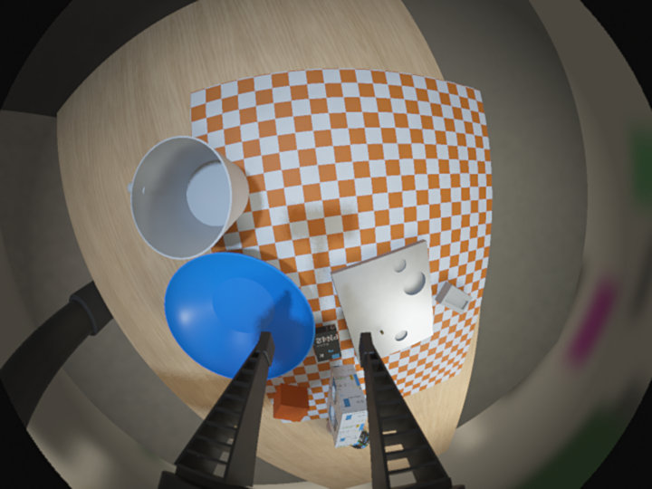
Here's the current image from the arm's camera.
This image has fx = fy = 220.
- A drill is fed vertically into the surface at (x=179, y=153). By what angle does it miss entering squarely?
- 86°
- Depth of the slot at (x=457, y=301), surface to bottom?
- 5 mm
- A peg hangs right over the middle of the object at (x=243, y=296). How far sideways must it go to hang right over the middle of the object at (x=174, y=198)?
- 145 mm
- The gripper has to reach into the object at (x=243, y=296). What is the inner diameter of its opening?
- 174 mm
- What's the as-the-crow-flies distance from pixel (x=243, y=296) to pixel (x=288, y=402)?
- 184 mm
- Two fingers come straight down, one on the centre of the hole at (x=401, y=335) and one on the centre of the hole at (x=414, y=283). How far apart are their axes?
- 90 mm
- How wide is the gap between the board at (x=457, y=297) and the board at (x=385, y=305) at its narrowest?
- 10 mm
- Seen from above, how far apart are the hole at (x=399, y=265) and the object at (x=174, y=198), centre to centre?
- 239 mm
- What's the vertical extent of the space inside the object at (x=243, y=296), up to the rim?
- 48 mm
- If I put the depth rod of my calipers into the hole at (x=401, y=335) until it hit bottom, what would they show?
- 6 mm
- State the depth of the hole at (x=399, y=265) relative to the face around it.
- 3 mm
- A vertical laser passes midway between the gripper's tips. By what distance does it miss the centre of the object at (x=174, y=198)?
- 135 mm
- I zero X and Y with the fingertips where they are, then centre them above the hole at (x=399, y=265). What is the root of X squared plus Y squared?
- 121 mm
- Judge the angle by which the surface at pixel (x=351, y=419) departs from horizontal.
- 0°
